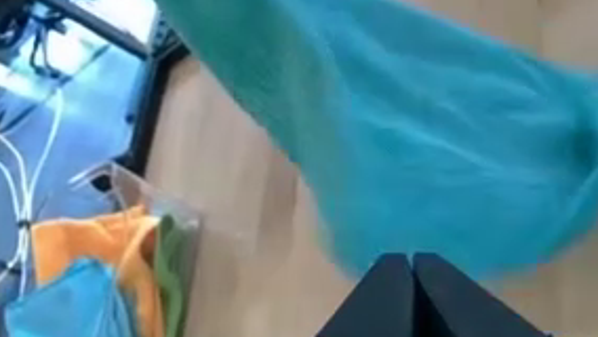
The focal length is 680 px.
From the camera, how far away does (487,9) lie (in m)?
0.506

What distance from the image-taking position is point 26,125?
4423 millimetres

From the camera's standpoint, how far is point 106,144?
10.804 feet

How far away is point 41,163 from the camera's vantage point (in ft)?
12.774

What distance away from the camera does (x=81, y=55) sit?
13.699 feet

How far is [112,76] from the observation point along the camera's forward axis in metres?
3.644

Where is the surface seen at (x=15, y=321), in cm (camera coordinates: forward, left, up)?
(66.2, 26.9, -14.6)

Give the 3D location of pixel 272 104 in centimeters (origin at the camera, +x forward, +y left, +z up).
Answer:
(18.5, 0.7, 1.7)

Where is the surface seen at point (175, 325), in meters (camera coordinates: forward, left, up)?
(0.635, 0.113, -0.145)

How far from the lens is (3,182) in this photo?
13.641 feet

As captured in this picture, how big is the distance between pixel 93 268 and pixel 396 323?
62.6 centimetres

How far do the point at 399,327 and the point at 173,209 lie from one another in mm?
642

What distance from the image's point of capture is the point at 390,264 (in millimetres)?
99

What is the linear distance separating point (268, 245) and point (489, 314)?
51.8cm

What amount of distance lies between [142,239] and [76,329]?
0.099 m

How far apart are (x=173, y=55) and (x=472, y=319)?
2.814 feet

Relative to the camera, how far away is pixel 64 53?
14.276ft
